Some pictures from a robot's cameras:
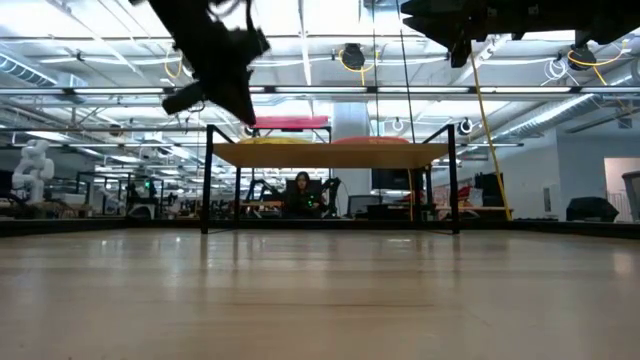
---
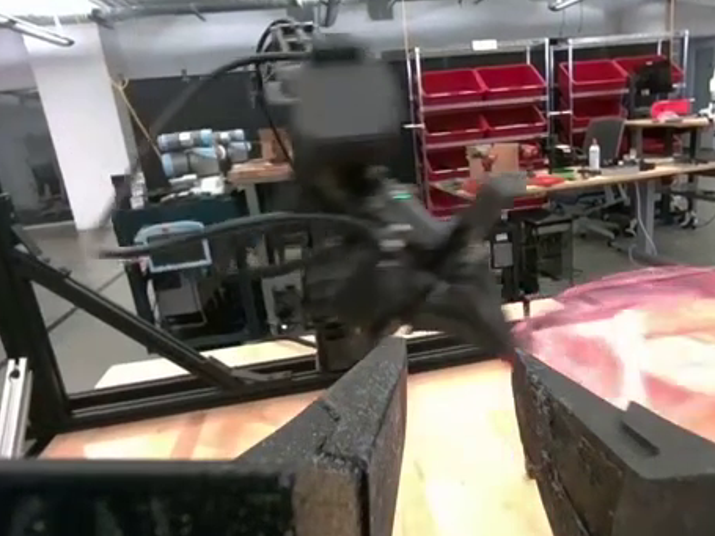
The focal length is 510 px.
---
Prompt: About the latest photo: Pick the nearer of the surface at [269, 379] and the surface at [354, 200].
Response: the surface at [354, 200]

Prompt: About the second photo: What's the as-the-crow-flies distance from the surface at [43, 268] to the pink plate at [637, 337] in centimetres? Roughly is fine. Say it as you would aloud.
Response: sixty centimetres

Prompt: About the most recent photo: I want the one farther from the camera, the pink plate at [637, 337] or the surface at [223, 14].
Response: the surface at [223, 14]

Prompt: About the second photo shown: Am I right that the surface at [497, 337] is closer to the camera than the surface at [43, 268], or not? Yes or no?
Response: yes

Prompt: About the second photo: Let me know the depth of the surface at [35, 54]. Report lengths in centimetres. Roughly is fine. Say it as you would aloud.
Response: four hundred seventy-one centimetres

